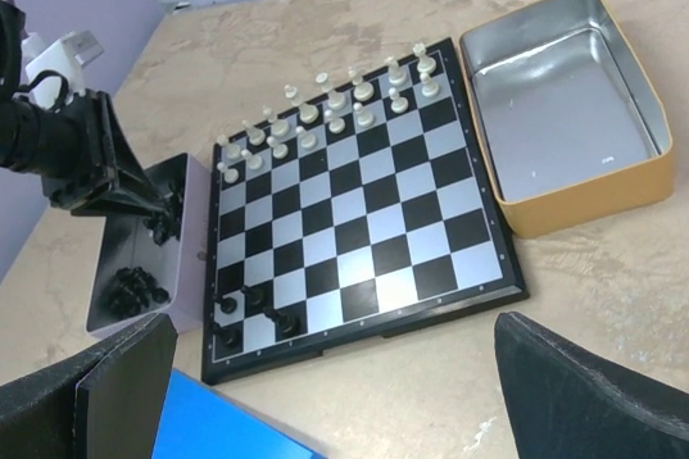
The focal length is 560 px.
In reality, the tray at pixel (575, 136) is 13.0 centimetres wide.
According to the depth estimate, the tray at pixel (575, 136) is 43.6 centimetres from the camera.
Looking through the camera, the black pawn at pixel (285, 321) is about 46.5 centimetres away.
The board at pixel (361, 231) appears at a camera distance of 47.4 centimetres.
